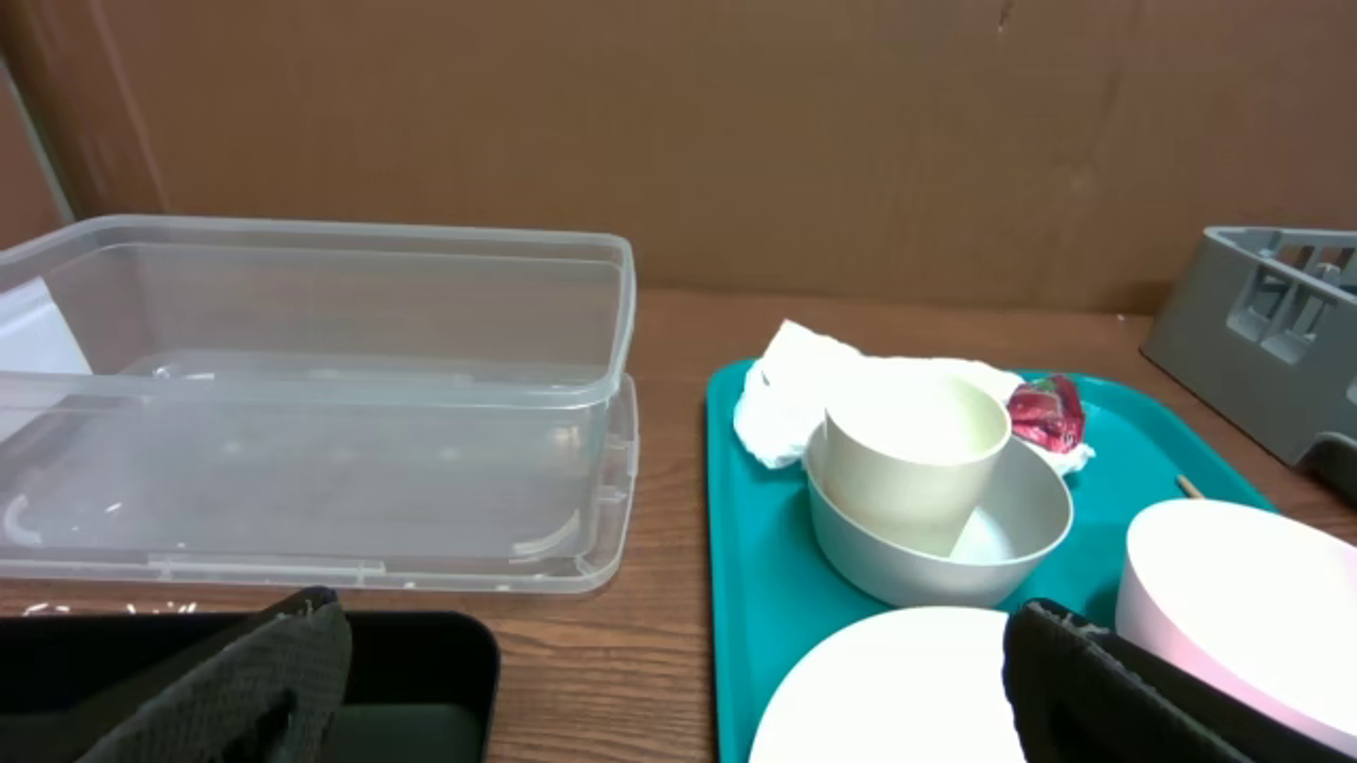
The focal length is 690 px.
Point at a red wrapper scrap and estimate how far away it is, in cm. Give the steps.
Pixel: (1044, 405)
Endpoints: (1037, 380), (1057, 451)
Span in pixels = √((1057 − 1037)² + (451 − 380)²) = 74 px
Actual span ≈ 4.3 cm
Depth = focal length × actual span ÷ span in pixels = 690 × 4.3 ÷ 74 = 40.1 cm
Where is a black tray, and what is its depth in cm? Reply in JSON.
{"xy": [416, 711], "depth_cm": 25.0}
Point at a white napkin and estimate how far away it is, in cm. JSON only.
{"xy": [789, 380], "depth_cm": 43.1}
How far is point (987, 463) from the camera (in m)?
0.263
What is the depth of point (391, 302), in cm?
42.9
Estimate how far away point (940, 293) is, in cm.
62.3
